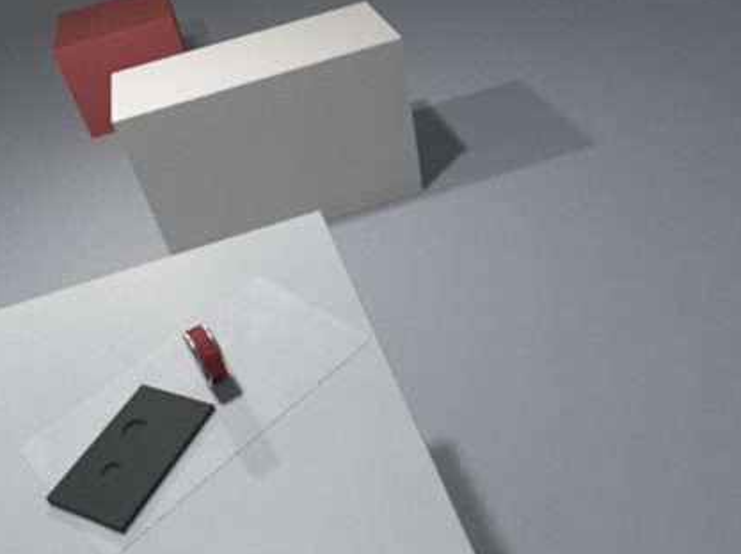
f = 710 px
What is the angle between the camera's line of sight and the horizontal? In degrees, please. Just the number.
39
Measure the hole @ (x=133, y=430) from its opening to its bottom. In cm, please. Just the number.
0.4
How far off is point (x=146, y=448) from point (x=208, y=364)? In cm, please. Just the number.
13.2
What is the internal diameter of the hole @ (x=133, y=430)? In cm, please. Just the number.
3.5
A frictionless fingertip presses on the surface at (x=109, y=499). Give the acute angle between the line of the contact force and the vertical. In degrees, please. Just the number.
0
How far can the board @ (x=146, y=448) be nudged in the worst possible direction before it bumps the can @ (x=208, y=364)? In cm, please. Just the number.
2.2
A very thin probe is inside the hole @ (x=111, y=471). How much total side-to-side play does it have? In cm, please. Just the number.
2.8
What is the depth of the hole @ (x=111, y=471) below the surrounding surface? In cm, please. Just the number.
0.4
